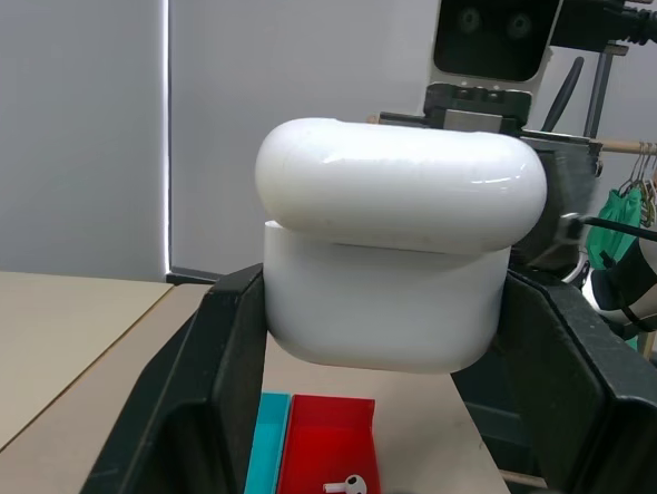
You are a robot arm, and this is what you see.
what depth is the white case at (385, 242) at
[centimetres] about 7.9 centimetres
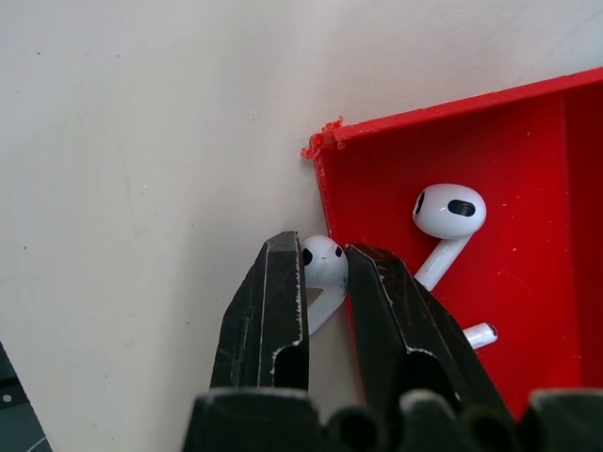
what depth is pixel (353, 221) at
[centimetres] about 10.4 centimetres
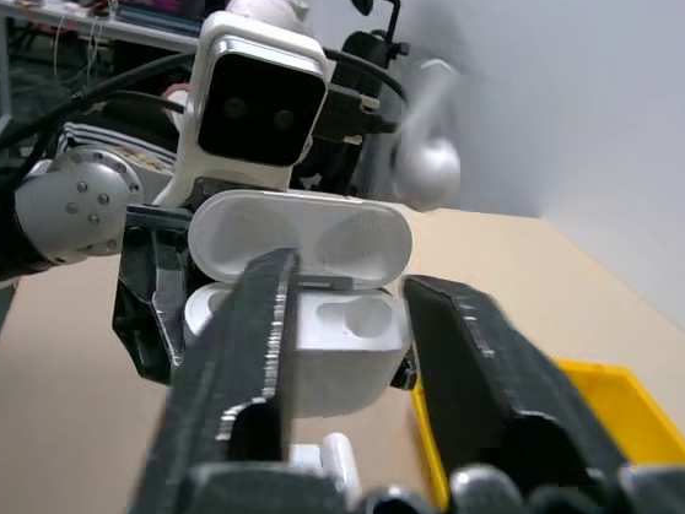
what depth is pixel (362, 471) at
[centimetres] about 33.0 centimetres
